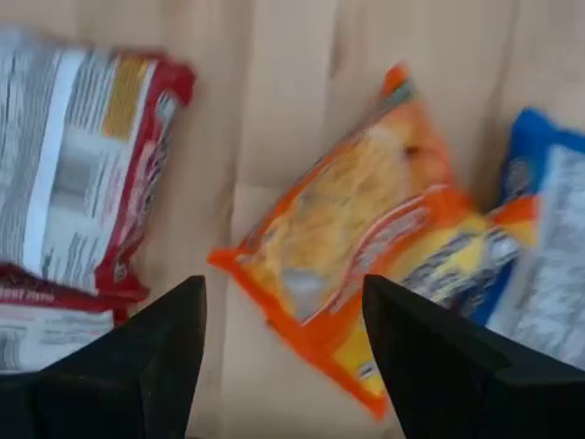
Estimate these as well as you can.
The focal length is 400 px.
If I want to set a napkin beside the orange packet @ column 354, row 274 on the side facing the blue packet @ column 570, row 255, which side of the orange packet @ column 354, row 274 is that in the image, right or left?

right

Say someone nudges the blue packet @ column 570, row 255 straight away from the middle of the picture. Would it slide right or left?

right

